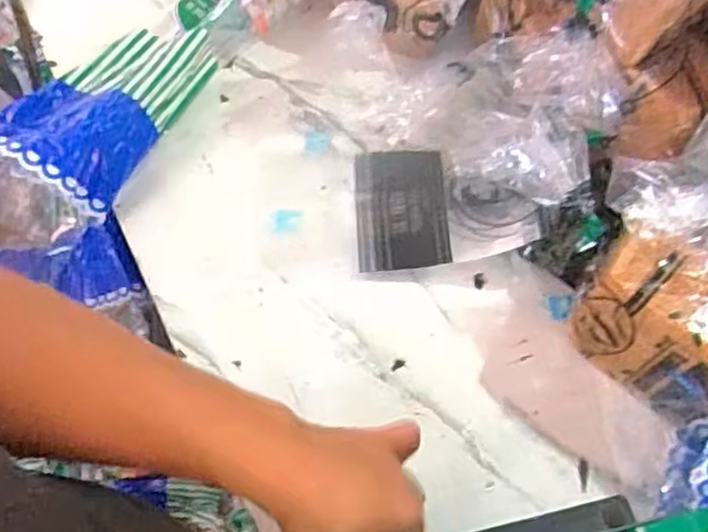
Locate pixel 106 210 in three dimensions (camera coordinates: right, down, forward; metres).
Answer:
(-0.210, -0.047, 0.603)

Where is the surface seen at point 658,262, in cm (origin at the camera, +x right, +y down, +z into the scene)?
(20.5, -0.2, 47.6)

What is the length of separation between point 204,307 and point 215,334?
2.6cm

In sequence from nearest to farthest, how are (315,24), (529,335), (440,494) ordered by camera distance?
(440,494), (529,335), (315,24)

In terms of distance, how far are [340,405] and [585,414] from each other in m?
0.187

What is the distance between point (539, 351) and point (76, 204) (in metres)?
0.402

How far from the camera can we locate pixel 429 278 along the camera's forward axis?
58.9cm

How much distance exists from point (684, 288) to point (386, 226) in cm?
23.9

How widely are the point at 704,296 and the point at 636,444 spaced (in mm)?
129

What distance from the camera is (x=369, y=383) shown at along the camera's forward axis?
0.545 m

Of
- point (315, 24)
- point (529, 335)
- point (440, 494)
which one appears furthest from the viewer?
point (315, 24)

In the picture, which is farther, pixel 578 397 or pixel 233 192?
pixel 233 192

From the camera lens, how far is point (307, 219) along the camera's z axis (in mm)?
614

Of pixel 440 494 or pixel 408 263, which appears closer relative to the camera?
pixel 440 494

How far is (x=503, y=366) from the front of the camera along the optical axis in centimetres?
56.1

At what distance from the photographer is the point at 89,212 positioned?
602 millimetres

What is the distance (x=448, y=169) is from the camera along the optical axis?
62.2 cm

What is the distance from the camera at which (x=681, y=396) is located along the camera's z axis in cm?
50.7

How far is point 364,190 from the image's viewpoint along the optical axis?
631mm

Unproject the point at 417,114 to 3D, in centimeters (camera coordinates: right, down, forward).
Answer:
(5.7, -13.6, 64.2)

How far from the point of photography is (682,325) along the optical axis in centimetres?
46.3

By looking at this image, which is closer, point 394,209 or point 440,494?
point 440,494

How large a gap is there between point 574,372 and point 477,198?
0.162 m
